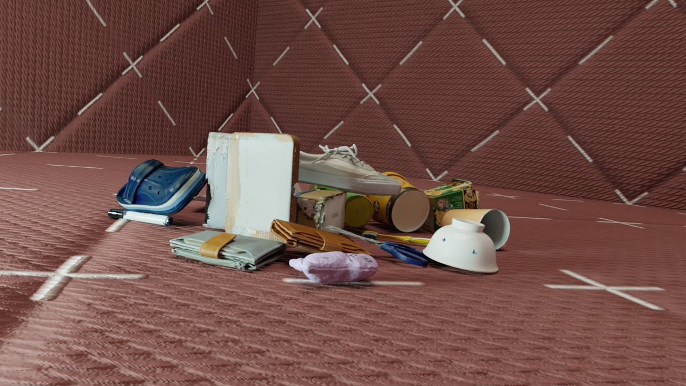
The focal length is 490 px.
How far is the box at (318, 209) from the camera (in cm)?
89.5
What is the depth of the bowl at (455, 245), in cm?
76.9
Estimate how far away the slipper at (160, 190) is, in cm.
92.0
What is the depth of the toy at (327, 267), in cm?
61.8
